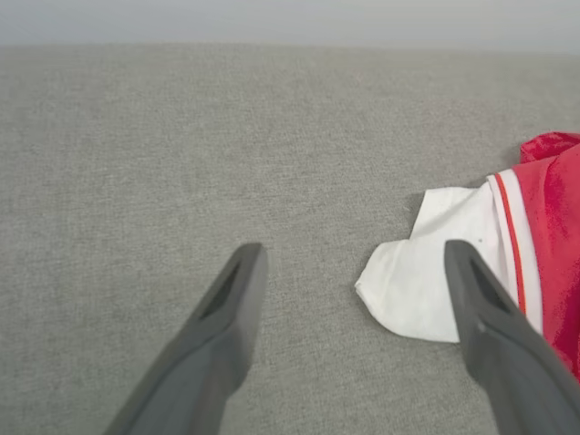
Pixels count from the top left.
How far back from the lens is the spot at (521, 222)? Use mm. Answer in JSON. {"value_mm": 250}
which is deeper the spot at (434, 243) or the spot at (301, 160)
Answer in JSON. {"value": "spot at (301, 160)"}
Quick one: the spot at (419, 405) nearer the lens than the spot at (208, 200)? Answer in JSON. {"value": true}
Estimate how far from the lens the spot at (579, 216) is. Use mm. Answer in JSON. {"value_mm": 238}
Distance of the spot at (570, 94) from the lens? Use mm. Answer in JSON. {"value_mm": 393}
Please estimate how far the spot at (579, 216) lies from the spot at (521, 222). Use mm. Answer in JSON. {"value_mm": 33}
